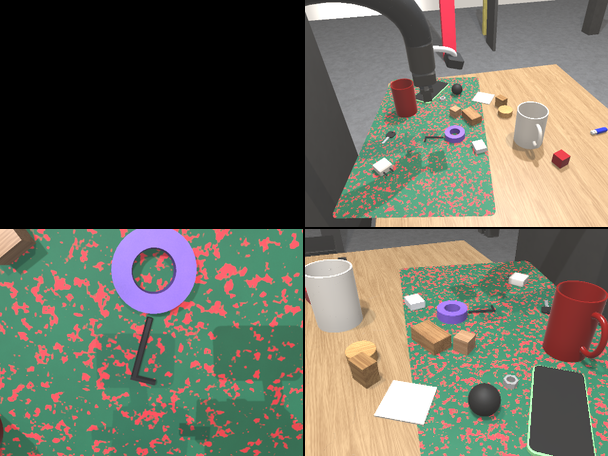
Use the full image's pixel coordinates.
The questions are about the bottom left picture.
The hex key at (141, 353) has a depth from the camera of 0.238 m.
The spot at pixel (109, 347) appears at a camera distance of 0.241 m.
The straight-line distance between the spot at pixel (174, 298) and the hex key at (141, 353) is 0.054 m.
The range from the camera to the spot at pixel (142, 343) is 0.236 m.
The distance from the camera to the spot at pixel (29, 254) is 0.221 m.
